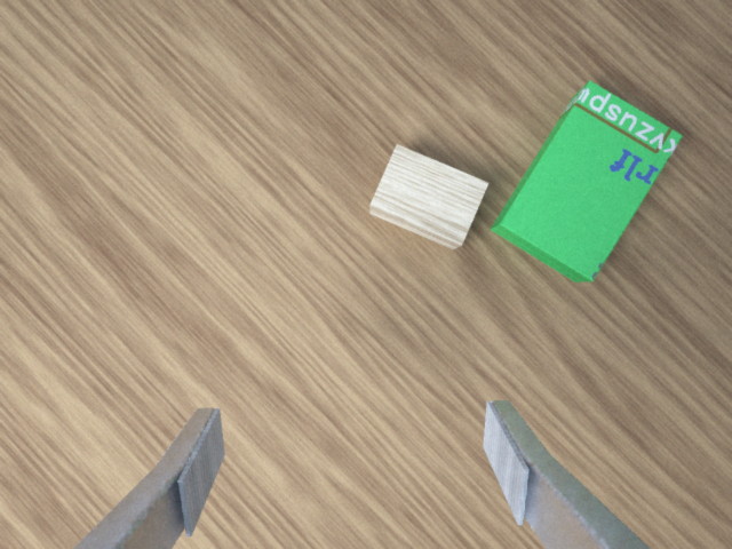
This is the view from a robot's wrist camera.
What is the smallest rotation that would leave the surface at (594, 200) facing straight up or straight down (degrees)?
0°.

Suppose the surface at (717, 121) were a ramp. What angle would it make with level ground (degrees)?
0°.

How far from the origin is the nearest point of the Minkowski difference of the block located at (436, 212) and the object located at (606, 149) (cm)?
1.2 centimeters.

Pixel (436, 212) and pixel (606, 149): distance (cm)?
8.3 centimeters.

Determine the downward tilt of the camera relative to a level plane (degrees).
87°.

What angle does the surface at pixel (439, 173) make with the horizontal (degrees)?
0°.

